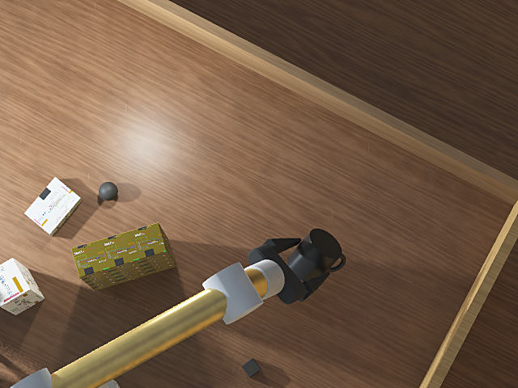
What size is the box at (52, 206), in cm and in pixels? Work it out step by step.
True span ≈ 9.7 cm
Opposite edges: (38, 224), (68, 188)
Span in the image = √((68 - 38)² + (224 - 188)²) = 47 px
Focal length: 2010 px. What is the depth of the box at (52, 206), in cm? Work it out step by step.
Depth = focal length · true span / span in the image = 2010 · 9.7 / 47 = 414.8 cm
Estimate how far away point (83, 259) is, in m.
3.874
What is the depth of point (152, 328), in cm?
359.8
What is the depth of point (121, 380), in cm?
412.4
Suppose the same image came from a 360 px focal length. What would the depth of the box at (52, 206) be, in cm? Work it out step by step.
Depth = focal length · true span / span in the image = 360 · 9.7 / 47 = 74.3 cm
